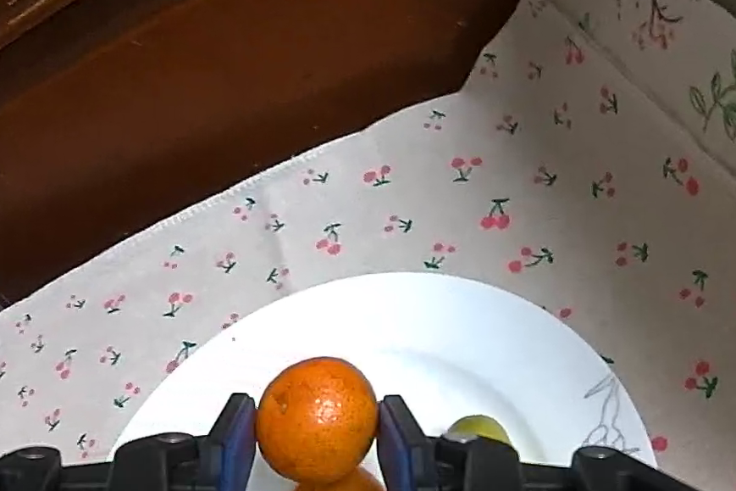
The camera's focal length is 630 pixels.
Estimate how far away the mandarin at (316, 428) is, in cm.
14.6
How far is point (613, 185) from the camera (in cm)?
22.8
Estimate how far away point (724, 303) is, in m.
0.176
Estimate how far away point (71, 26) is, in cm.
29.4
